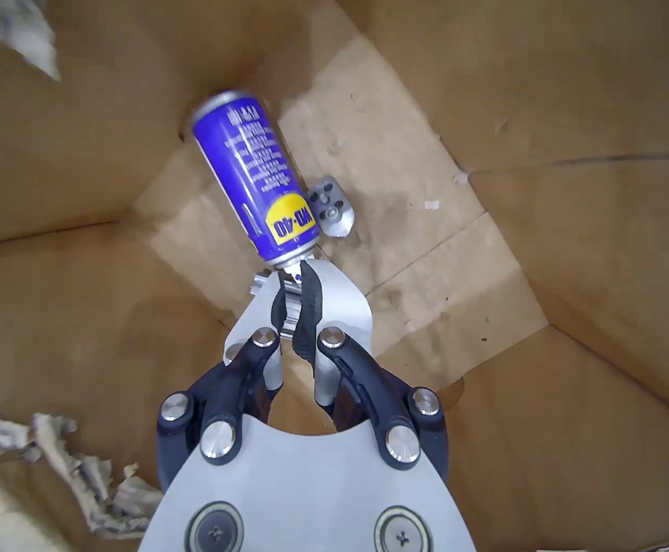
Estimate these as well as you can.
Could you tell me how far apart point (x=509, y=276) and point (x=328, y=142) really are (m)? Approximately 0.168 m.
Could you figure out which of point (x=299, y=38) and point (x=462, y=174) is farther away? It's point (x=462, y=174).
I'm checking: point (x=328, y=142) further than 0.41 m from the camera? Write 1 for yes and 0 for no. 0
Is point (x=509, y=276) nearer than 0.5 m to the camera or not? Write 1 for yes and 0 for no. 1
How far do you reckon point (x=462, y=174) is from point (x=269, y=252) (m)? About 0.140 m.
How far into the scene is point (x=269, y=252), counting from the camera (m)? Approximately 0.148 m.
